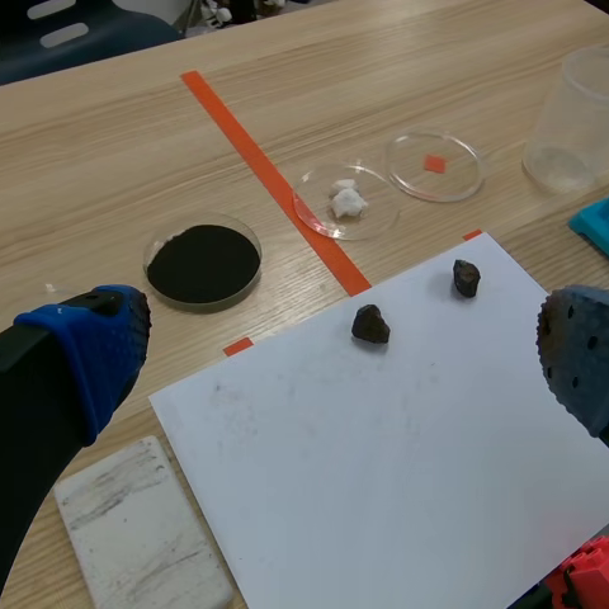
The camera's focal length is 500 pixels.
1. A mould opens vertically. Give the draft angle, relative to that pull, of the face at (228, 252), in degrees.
88 degrees
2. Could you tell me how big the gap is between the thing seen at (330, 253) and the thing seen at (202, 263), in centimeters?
3.4 centimetres
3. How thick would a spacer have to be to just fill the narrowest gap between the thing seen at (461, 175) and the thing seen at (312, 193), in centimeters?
1.1 centimetres
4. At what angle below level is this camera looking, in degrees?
56 degrees
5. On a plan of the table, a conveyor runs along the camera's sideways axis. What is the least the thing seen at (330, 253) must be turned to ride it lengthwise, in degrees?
59 degrees
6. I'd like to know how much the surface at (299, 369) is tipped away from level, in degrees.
0 degrees
